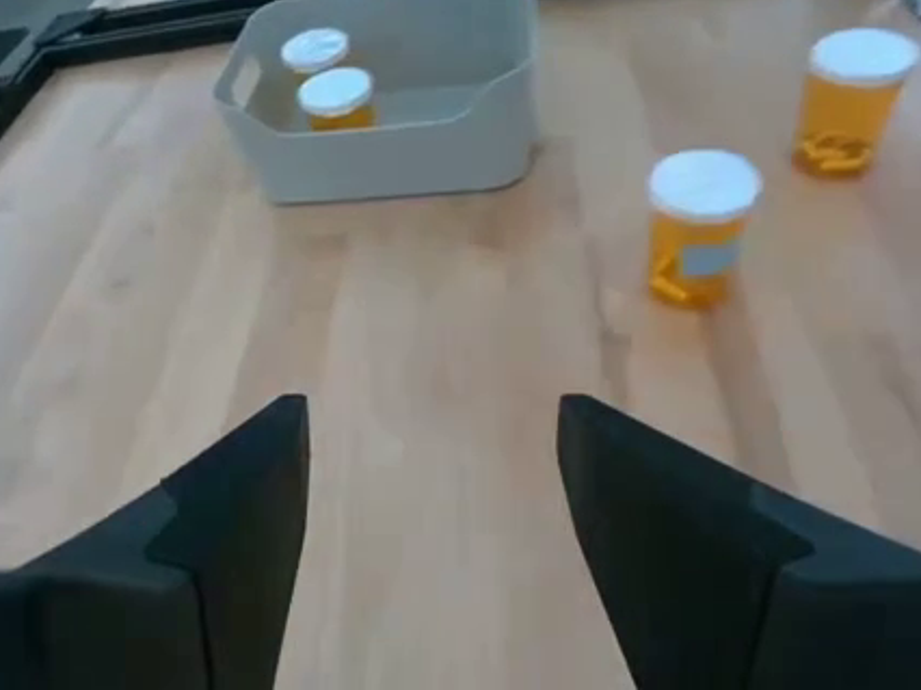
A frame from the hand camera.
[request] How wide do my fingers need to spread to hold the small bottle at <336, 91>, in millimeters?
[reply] 43
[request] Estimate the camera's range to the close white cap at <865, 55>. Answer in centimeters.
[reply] 34.7
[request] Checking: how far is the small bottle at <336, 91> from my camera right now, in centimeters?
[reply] 41.8
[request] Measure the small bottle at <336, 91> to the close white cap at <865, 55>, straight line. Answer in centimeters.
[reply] 27.8
